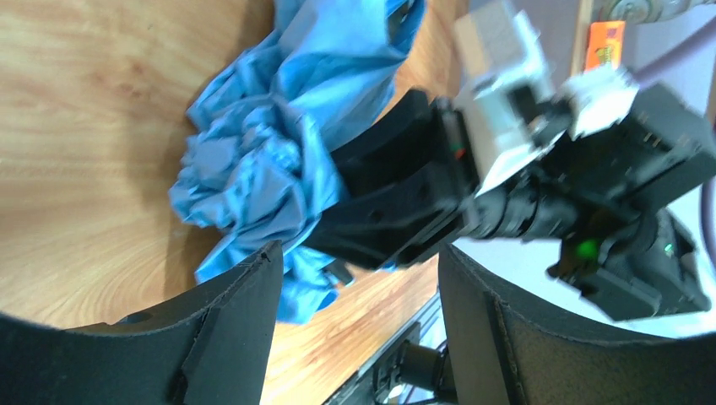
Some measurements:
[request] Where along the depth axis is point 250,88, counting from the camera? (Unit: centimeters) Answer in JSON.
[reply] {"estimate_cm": 20.7}
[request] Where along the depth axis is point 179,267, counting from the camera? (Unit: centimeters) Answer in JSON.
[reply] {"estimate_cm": 20.3}
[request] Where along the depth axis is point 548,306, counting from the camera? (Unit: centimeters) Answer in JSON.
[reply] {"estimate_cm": 8.6}
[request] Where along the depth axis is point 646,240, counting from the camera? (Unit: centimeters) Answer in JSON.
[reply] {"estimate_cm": 21.3}
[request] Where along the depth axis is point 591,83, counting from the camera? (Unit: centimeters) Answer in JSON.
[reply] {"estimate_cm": 13.0}
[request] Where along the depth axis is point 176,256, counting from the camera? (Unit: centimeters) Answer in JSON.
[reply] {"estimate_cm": 20.0}
